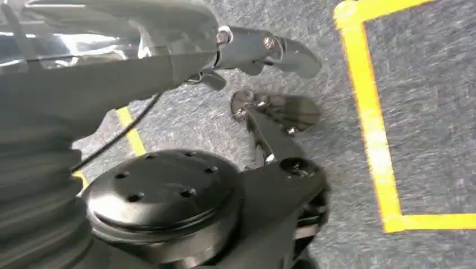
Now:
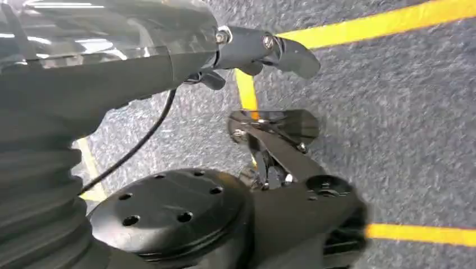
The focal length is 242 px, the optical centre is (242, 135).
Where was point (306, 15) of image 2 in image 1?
out of view
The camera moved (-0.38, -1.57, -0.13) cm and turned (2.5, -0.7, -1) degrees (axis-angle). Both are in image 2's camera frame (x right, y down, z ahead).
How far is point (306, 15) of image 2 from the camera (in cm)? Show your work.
Same point in image 1: out of view, so can't triangulate
Estimated depth ≈ 27.8 cm
